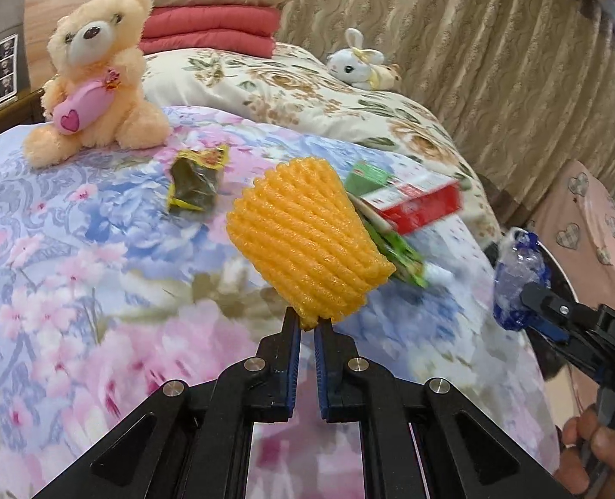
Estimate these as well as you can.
Work out how far point (426, 126) is from point (423, 43). Use inches. -> About 41.9in apart.
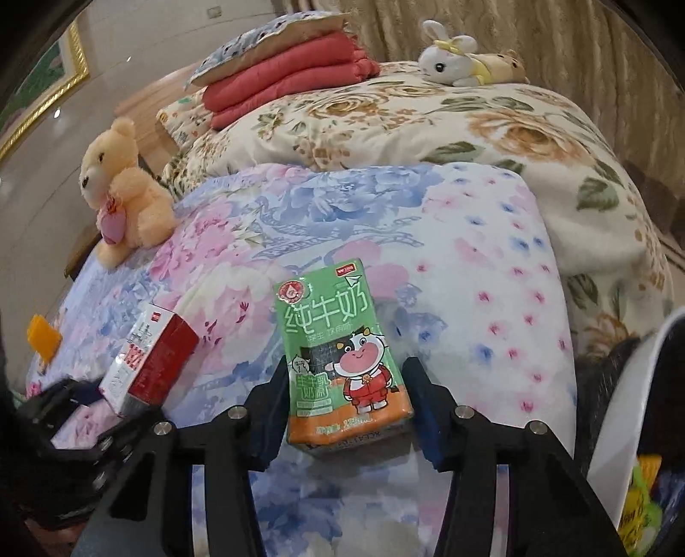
Work out how far point (491, 229) is from point (343, 330). Use inches. -> About 5.3in apart.
